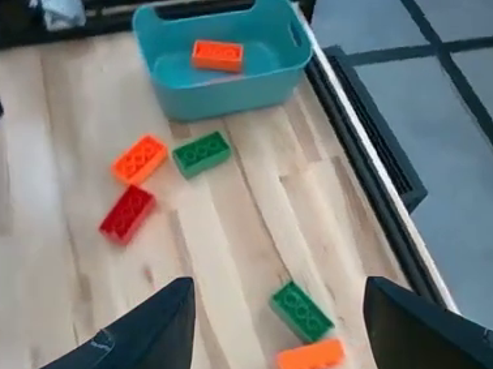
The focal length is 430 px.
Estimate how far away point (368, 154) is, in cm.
53.3
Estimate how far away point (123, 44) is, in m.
0.600
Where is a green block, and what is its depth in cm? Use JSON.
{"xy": [296, 309], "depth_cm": 43.5}
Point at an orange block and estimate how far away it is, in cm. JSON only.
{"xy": [218, 55], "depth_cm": 57.2}
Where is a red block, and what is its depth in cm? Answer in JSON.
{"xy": [134, 205], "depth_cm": 46.7}
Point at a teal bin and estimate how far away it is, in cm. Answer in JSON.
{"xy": [197, 93], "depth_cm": 49.0}
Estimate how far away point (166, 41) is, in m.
0.572
